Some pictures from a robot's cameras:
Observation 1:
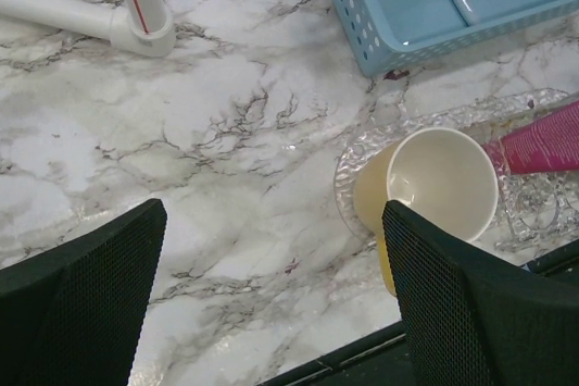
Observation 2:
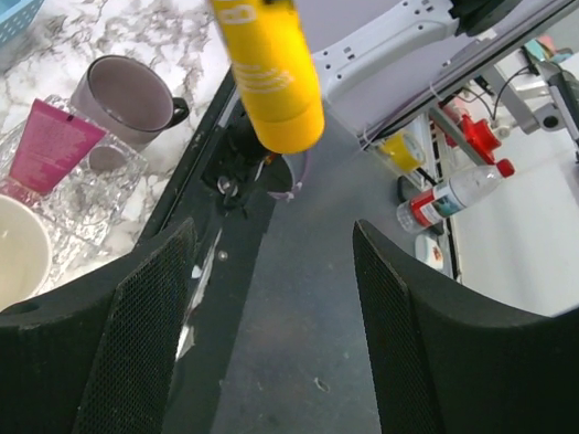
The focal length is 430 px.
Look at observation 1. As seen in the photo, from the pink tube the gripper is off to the left.
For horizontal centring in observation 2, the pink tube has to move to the right.
